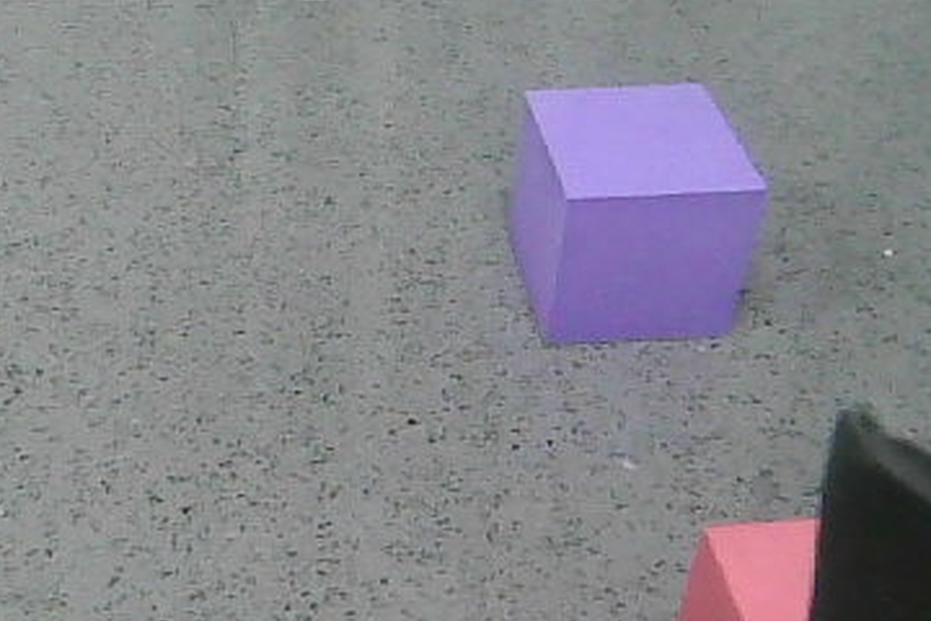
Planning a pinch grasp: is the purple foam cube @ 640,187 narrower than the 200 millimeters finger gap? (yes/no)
yes

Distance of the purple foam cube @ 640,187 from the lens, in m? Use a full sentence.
The camera is separated from the purple foam cube @ 640,187 by 0.377 meters.

